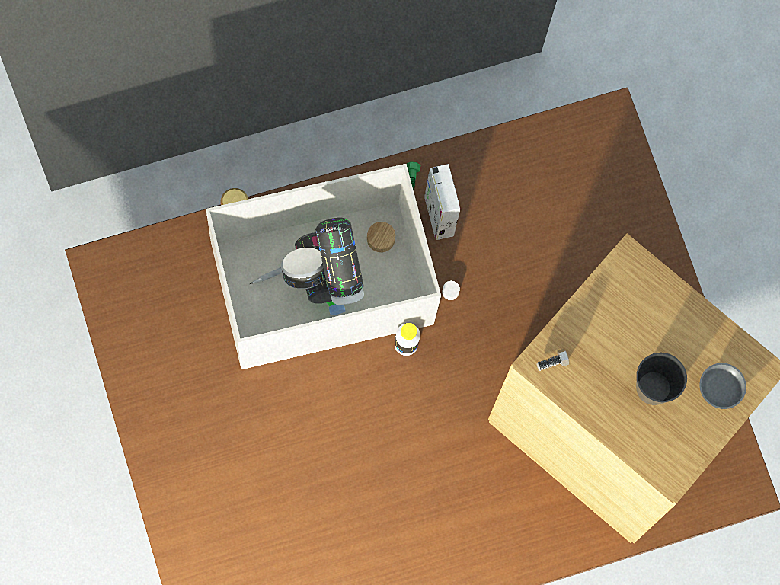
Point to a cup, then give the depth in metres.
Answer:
[660,378], 3.553 metres

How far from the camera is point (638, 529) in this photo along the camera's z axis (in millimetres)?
3816

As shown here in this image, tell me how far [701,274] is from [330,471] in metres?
1.218

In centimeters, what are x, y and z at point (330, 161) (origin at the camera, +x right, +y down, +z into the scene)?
(-13.7, -30.0, 480.9)

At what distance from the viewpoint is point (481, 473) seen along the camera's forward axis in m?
3.972

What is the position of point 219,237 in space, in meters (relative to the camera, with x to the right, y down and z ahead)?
(-0.327, -0.106, 4.029)

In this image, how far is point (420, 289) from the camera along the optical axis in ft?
13.313

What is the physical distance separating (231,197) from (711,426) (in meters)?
1.021

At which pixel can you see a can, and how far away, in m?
[303, 268], 3.872 m

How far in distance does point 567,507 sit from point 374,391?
1.398 feet

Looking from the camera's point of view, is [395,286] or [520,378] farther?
[395,286]

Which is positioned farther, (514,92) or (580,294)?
(514,92)

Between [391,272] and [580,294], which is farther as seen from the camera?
[391,272]

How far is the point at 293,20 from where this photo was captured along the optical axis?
424.2cm

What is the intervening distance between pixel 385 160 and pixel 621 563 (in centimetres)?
110.3

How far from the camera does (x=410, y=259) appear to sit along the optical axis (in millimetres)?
4072

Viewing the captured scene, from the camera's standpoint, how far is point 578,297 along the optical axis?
3.589 m

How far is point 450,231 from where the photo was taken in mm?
4049

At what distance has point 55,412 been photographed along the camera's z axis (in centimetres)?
463.2
